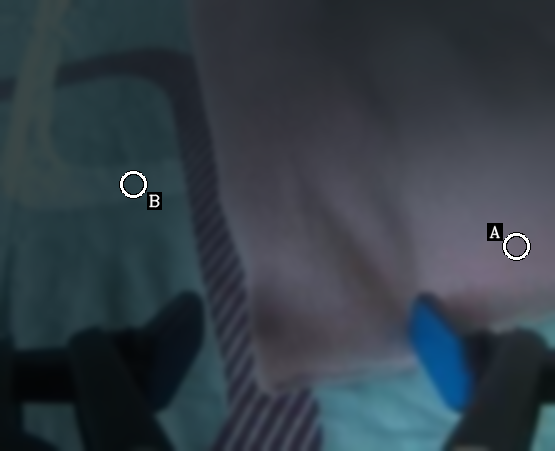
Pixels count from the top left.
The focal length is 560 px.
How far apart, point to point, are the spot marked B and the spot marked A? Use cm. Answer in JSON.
{"result_cm": 15.8}
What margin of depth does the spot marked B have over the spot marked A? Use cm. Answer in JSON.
{"result_cm": 4.8}
